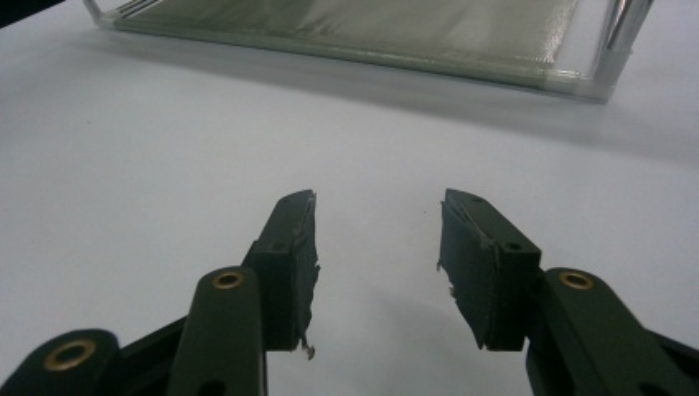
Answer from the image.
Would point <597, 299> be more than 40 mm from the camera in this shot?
Yes
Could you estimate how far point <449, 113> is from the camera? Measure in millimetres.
208 mm
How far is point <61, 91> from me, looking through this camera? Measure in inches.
11.8 in
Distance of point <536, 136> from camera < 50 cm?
Yes
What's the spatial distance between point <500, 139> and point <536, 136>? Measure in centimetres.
1.8 cm
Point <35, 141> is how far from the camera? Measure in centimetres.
25.4 cm
